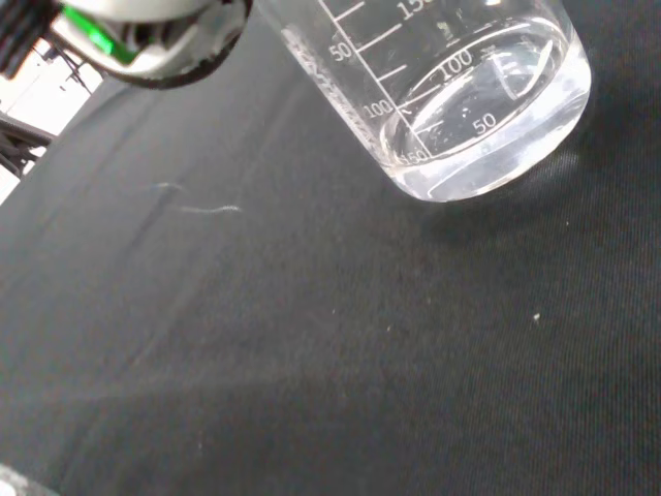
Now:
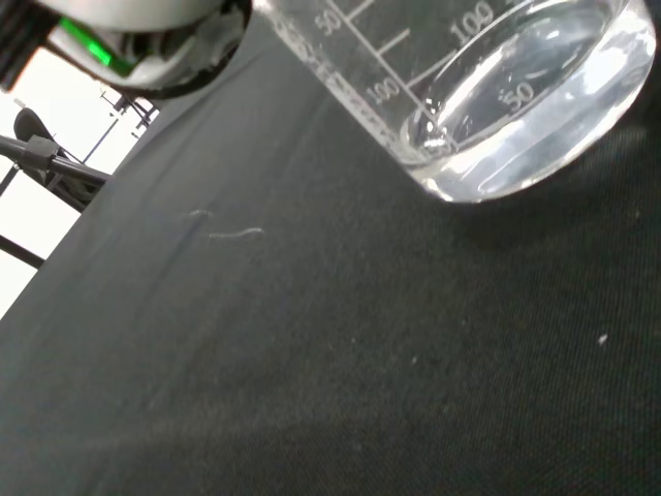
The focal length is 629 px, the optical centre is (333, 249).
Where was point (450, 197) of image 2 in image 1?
[419, 196]
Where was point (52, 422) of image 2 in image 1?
[25, 376]
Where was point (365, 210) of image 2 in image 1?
[340, 199]
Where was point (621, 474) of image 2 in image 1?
[546, 412]
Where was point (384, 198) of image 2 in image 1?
[358, 191]
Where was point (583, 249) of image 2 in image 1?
[524, 248]
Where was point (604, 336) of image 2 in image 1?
[537, 314]
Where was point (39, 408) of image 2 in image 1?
[8, 364]
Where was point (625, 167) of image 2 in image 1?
[559, 185]
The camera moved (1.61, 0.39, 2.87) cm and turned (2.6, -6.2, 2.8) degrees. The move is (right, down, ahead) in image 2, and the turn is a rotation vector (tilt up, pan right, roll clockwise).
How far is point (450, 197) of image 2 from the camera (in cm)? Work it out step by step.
In image 1: (419, 196)
Lens distortion: small
Without the rotation = (419, 196) rotated by (-2.6, 6.2, -2.8) degrees = (487, 218)
Disparity in x = 487 − 450 = 37 px
Pixels from centre = 487 − 333 = 154 px
Depth = (focal length × move right − pixels from centre × move ahead) ÷ disparity = (629 × 1.61 − 154 × 2.87) ÷ 37 = (1012.69 − 441.98) ÷ 37 = 570.71 ÷ 37 = 15.4 cm
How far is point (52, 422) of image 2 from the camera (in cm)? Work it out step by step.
In image 1: (25, 376)
Lens distortion: small
Without the rotation = (25, 376) rotated by (-2.6, 6.2, -2.8) degrees = (110, 412)
Disparity in x = 110 − 52 = 58 px
Pixels from centre = 110 − 333 = -223 px
Depth = (focal length × move right − pixels from centre × move ahead) ÷ disparity = (629 × 1.61 − (-223) × 2.87) ÷ 58 = (1012.69 − (-640.01)) ÷ 58 = 1652.7 ÷ 58 = 28.5 cm
